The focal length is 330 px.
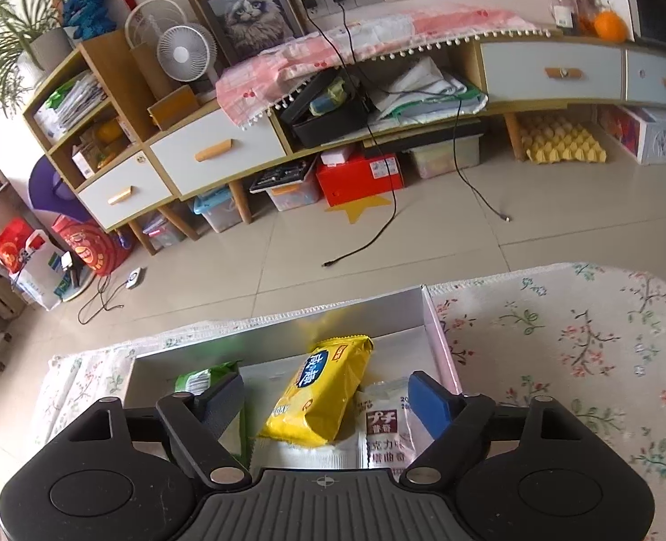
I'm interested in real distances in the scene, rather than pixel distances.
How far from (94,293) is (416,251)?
1287 millimetres

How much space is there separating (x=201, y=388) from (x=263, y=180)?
2.656 feet

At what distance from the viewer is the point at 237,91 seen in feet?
2.383

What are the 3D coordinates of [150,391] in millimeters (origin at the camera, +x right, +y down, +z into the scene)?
(-161, 104, 249)

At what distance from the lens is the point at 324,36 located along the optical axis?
679mm

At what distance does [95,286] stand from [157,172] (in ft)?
2.340

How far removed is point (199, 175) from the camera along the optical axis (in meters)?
0.890

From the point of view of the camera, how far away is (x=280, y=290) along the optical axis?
0.810 meters

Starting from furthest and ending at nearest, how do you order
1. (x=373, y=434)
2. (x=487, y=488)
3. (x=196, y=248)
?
(x=196, y=248)
(x=373, y=434)
(x=487, y=488)

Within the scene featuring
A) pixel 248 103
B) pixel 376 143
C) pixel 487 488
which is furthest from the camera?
pixel 376 143

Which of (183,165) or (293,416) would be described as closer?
(293,416)

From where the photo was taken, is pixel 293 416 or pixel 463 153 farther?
pixel 463 153

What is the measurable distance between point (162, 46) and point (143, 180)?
0.420 meters

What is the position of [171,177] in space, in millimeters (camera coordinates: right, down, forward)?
(-475, -285, 889)

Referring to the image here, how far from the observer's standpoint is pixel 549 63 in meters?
0.589

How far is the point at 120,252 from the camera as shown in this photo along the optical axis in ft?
3.929

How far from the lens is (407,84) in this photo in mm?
732

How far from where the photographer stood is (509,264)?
64.2cm

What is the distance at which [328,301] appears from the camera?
0.743 m

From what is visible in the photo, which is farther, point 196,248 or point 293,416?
point 196,248

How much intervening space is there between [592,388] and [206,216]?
1.078 m

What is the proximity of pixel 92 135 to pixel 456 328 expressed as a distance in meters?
1.240

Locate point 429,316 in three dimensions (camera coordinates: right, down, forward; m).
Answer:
(0.062, 0.029, 0.210)
